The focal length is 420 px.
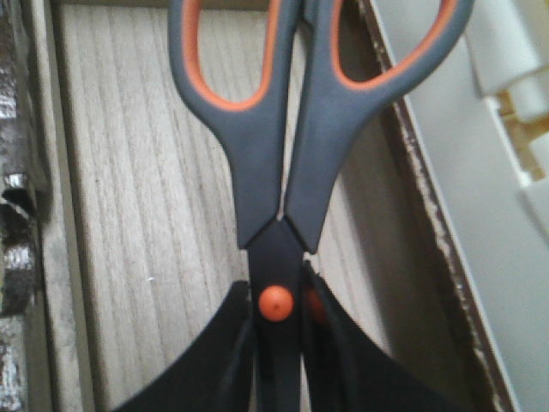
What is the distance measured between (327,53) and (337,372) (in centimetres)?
6.6

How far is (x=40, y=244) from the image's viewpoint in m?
0.155

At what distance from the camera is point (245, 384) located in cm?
8.7

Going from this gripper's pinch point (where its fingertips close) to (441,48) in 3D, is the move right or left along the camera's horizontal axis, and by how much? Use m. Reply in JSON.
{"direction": "right", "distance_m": 0.033}

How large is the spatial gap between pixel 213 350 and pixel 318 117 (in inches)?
2.17

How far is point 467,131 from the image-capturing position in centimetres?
15.3

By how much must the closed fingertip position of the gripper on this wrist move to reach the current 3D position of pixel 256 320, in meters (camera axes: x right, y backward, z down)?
(-0.007, 0.012, -0.001)

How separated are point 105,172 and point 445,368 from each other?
0.217m

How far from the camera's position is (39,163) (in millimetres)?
156

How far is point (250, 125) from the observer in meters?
0.101

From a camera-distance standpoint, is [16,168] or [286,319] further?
[16,168]

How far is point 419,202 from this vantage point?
0.171 metres

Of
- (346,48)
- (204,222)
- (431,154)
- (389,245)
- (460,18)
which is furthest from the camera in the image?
(389,245)

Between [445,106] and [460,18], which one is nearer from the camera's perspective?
[460,18]

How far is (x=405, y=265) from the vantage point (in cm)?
26.0

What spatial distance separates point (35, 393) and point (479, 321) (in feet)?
0.479

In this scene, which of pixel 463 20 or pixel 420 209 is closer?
pixel 463 20

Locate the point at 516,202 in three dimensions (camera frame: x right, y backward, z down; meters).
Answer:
(0.080, -0.138, 0.002)

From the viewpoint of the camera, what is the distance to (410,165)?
17.1cm

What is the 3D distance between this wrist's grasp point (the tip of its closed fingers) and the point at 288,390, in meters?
0.021

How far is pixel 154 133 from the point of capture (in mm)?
229

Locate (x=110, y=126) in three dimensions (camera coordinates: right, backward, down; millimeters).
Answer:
(-84, -221, -36)

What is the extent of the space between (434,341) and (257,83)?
188 mm

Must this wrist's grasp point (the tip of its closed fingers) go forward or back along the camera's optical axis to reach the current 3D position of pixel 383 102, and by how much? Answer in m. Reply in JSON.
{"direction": "back", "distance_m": 0.020}

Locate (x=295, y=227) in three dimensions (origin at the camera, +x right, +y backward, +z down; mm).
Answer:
(6, -107, 8)

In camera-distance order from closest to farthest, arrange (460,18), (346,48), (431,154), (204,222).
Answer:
1. (460,18)
2. (431,154)
3. (346,48)
4. (204,222)

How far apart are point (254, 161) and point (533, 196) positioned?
0.091 m
